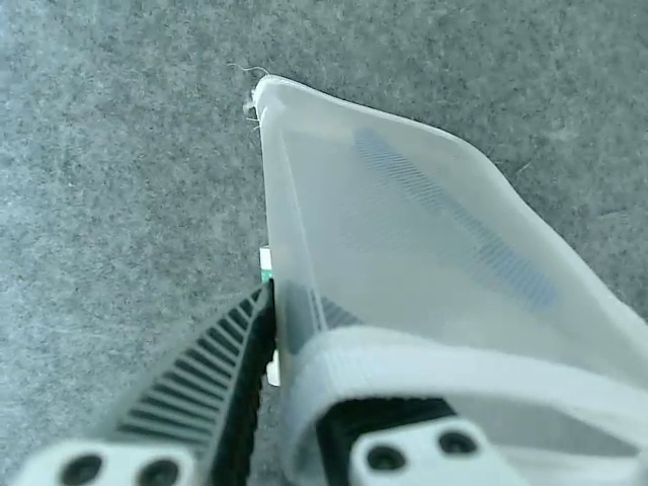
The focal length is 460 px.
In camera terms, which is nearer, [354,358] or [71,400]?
[354,358]

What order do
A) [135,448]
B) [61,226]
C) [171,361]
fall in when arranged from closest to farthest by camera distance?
1. [135,448]
2. [171,361]
3. [61,226]

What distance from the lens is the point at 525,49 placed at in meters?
0.27

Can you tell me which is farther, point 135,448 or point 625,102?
point 625,102

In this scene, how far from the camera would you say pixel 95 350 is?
253mm

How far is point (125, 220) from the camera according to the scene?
0.25 m

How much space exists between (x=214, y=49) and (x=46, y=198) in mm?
118

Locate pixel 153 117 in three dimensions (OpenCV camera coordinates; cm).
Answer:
(-9.1, -6.8, 24.4)

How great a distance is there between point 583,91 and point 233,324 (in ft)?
0.88

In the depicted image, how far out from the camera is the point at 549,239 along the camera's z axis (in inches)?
10.86

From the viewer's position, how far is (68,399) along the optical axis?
25.3 centimetres

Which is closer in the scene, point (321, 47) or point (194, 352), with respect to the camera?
point (194, 352)

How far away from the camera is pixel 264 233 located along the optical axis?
0.26 metres

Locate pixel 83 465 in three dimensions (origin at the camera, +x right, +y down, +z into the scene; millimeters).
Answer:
(-37, 33, 70)

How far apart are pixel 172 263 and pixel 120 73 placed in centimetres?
10.3

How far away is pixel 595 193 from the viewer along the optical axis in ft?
0.93

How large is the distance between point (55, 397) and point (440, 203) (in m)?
0.24

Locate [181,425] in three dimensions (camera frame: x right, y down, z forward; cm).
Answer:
(-2.4, 3.1, 7.9)

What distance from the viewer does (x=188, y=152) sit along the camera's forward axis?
24.9cm

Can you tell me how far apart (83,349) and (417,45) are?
0.25m

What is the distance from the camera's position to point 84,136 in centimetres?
23.9

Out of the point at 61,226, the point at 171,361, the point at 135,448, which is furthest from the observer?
the point at 61,226

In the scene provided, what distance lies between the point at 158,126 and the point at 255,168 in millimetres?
55
